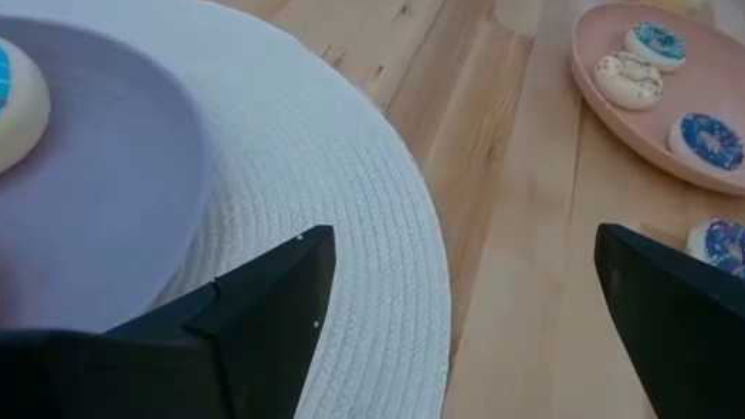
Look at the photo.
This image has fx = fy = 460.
[request] Robot, how far are your fingertips from the small donut at (725,246)? Use centimetres.
[reply] 21 cm
[request] What distance separates the blue sprinkled donut at (705,135) from the camera? Use centimetres.
[reply] 30 cm
[request] Whether the blue sprinkled donut at (705,135) is to the gripper's right.
[reply] yes
